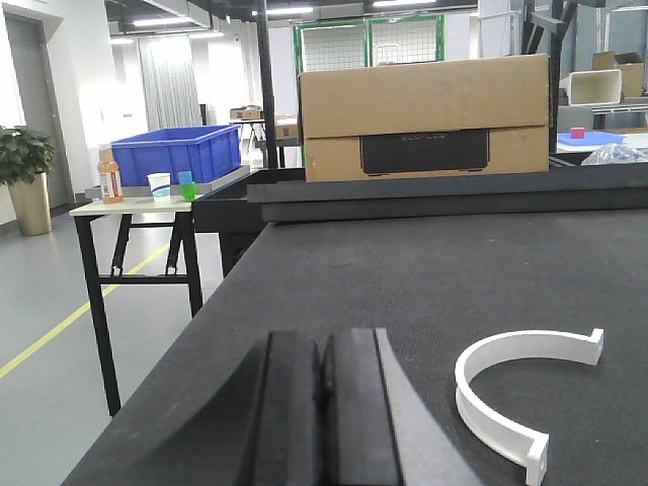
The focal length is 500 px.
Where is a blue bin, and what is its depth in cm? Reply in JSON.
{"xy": [206, 151], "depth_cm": 179.9}
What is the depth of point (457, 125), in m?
1.026
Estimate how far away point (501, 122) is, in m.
1.009
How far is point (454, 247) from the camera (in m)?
0.793
